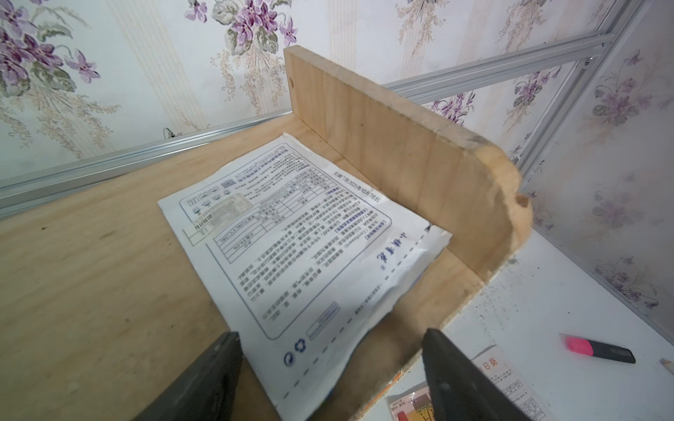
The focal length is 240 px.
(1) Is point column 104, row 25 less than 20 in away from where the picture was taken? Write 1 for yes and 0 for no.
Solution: 1
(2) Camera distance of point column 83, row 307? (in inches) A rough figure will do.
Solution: Roughly 4 in.
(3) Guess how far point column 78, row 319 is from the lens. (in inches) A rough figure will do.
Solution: Roughly 4 in.
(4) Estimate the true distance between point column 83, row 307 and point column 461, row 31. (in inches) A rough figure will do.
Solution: Roughly 20 in.
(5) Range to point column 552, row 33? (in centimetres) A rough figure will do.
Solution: Roughly 44 cm.
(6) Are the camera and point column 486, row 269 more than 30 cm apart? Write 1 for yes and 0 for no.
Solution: 0
